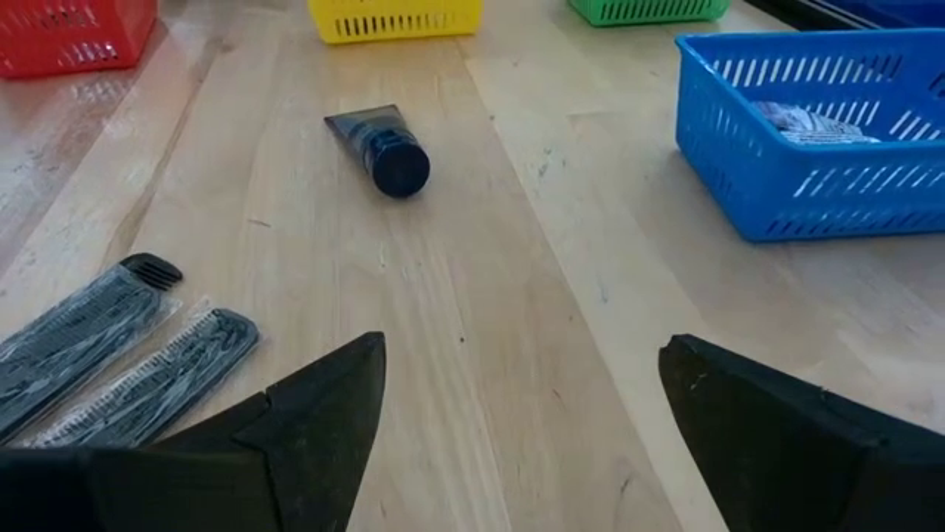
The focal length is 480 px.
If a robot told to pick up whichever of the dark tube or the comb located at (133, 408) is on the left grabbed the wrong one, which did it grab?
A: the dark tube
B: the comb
A

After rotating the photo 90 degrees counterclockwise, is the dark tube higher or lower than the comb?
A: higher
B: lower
A

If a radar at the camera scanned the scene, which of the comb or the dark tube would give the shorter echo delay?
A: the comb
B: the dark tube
A

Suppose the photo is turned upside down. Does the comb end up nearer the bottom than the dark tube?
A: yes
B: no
B

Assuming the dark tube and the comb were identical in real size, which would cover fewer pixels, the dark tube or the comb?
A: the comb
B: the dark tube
B

